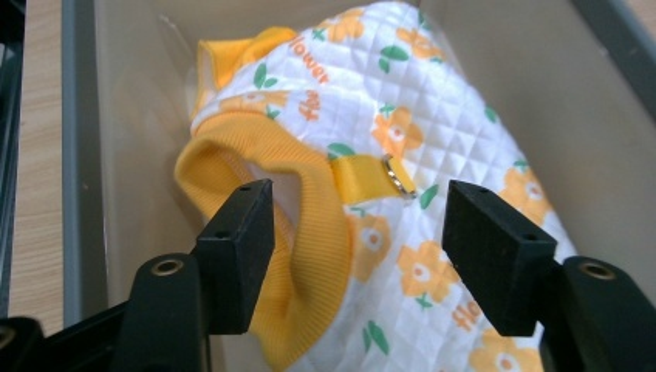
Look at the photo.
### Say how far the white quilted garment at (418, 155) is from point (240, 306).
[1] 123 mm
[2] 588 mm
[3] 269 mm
1

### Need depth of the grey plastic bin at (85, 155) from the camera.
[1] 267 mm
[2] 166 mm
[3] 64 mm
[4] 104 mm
4

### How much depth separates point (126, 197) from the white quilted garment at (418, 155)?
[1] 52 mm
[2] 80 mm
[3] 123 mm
1

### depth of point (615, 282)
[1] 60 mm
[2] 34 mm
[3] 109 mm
1

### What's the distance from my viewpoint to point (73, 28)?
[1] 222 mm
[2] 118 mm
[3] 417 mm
2

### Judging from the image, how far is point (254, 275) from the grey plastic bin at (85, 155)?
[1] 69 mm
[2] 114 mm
1

